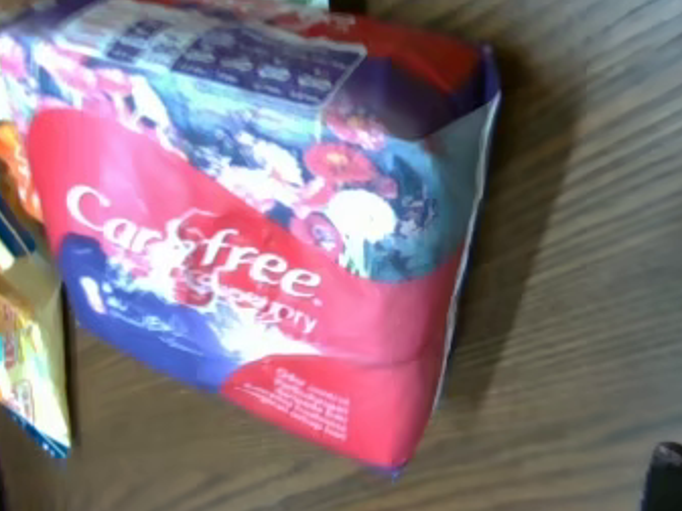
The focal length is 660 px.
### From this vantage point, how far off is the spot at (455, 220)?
14.2 centimetres

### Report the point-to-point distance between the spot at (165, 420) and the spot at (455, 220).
26.5 centimetres

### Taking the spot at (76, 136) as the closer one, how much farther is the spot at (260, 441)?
14.3 centimetres

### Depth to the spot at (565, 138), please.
17.6 centimetres

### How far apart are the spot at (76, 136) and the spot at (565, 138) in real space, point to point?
12.7 centimetres

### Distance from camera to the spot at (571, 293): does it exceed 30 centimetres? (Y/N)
N

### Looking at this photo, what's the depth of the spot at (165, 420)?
35.8 centimetres

